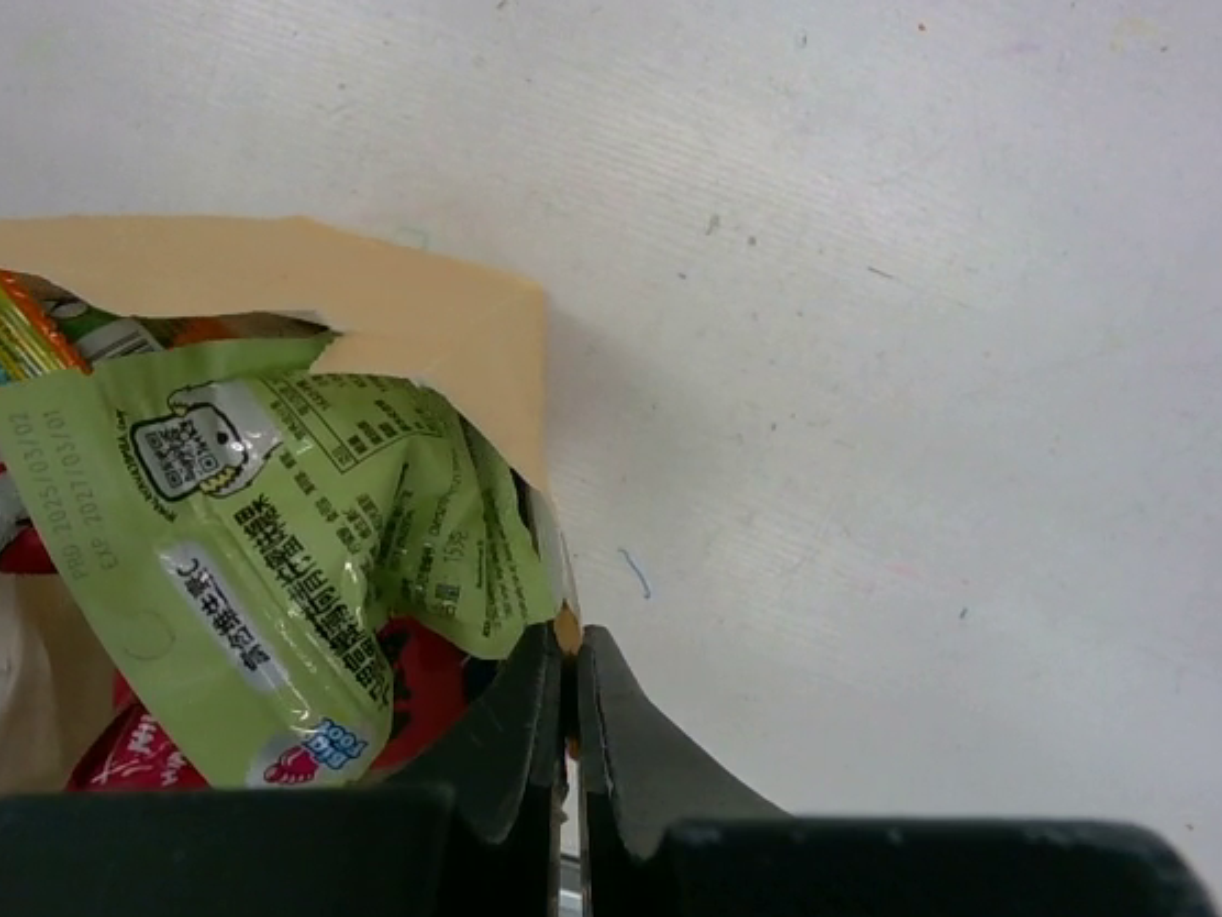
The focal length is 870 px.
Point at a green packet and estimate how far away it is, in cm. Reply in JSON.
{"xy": [240, 506], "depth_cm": 15.1}
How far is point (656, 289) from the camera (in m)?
0.32
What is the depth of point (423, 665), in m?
0.18
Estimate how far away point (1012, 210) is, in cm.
30.6
